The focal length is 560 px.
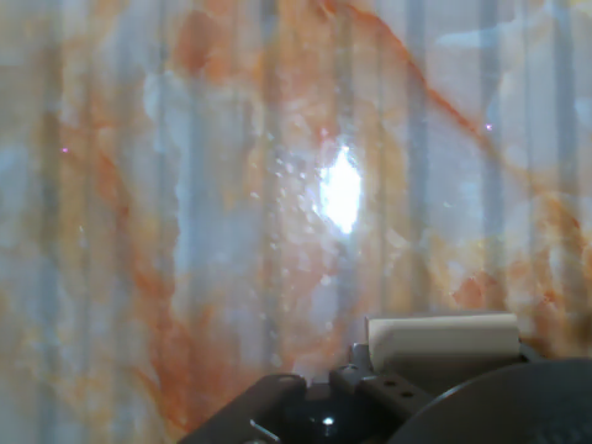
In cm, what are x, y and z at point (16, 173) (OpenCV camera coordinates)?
(-17.3, -3.0, 36.4)

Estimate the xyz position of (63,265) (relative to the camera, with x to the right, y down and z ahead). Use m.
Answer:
(-0.142, 0.027, 0.357)

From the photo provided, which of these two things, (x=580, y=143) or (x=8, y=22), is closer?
(x=580, y=143)

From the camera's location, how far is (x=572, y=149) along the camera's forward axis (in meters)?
0.328

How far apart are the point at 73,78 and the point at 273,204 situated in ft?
0.489

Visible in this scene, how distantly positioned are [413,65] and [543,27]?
0.083 meters

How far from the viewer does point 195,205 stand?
35.1 centimetres

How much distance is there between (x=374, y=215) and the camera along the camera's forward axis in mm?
338

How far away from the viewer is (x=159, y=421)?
34.3 centimetres

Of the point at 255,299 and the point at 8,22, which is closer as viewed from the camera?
the point at 255,299

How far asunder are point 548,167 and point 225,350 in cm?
22.6

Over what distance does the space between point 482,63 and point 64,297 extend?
0.965ft

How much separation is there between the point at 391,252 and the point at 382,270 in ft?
0.041

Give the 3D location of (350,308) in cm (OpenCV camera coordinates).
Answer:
(3.3, 5.3, 33.6)

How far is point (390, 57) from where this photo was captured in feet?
1.129

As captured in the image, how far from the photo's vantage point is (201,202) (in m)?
0.351

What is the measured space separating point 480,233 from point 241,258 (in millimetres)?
147

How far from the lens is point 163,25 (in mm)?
361

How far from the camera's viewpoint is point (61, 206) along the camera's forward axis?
35.9cm

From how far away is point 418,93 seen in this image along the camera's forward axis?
0.341 m

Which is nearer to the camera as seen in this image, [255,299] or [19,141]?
[255,299]
